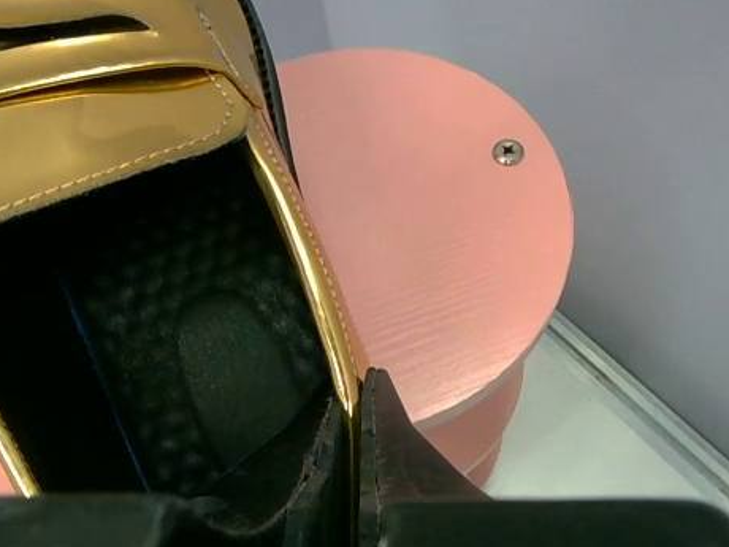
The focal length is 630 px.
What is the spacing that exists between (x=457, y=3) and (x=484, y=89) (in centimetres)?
23.0

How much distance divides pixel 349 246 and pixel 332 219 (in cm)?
1.6

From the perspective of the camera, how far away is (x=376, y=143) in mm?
283

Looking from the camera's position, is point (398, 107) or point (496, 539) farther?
point (398, 107)

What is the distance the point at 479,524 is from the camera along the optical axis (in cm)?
3.2

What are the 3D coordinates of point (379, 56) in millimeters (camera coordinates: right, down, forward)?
(8, -107, 315)

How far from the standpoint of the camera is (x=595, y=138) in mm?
451

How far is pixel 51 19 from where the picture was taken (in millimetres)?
126

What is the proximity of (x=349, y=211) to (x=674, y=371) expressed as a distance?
16.30 inches

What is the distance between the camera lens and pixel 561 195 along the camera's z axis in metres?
0.252

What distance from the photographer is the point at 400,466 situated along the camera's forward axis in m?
0.086

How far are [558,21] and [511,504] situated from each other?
17.06 inches

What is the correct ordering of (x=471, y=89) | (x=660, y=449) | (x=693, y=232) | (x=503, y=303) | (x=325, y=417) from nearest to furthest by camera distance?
(x=325, y=417), (x=503, y=303), (x=471, y=89), (x=693, y=232), (x=660, y=449)

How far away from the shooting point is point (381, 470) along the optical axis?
85 millimetres

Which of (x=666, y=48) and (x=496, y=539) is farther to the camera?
(x=666, y=48)

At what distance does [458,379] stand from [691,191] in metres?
0.275

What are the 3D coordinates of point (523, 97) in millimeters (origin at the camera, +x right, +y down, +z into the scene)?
(123, -135, 486)

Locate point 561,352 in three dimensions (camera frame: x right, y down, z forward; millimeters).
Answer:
(191, 77, 598)

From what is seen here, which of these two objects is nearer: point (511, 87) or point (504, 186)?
point (504, 186)

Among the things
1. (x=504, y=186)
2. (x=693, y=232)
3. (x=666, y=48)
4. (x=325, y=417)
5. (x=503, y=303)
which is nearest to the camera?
(x=325, y=417)

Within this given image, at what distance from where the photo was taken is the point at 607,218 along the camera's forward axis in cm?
49.5

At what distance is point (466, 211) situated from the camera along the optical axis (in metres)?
0.257

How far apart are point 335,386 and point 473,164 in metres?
0.166
